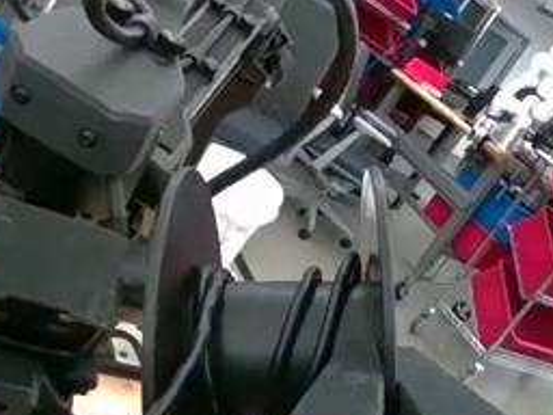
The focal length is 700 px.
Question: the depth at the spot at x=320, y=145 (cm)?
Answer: 382.4 centimetres

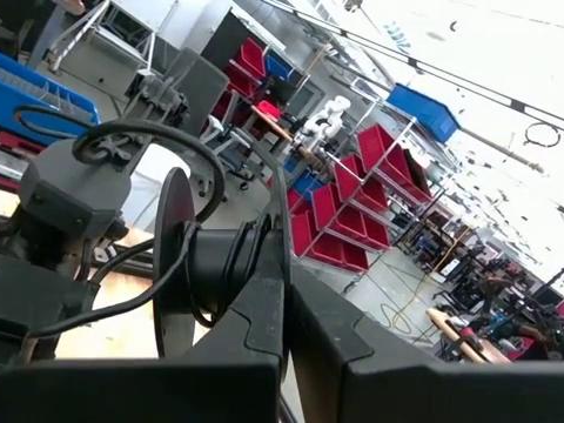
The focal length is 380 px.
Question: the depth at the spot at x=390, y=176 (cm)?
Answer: 338.4 centimetres

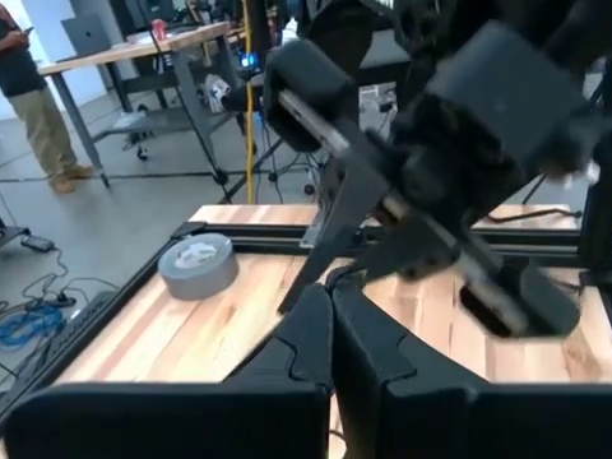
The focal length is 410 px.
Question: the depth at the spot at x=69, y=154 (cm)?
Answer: 338.4 centimetres

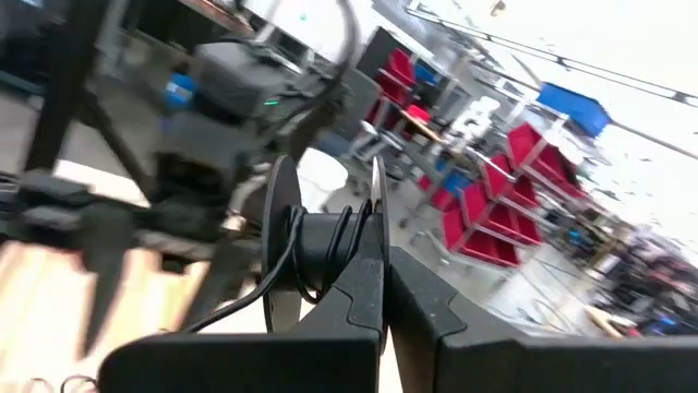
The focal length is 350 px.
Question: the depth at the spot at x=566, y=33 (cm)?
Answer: 411.5 centimetres

